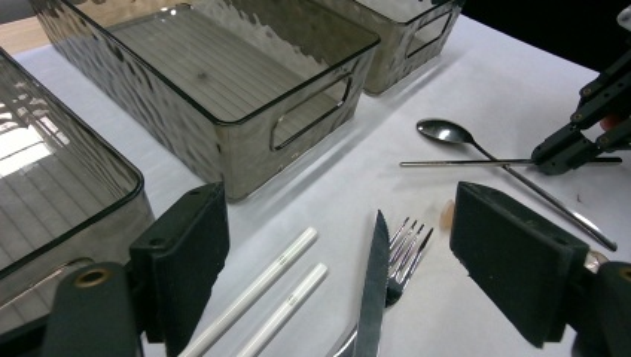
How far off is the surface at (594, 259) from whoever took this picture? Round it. 22 cm.
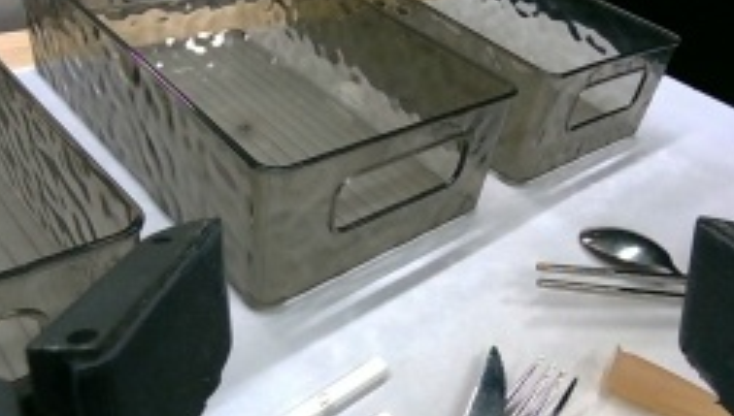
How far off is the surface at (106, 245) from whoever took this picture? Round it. 19 cm.
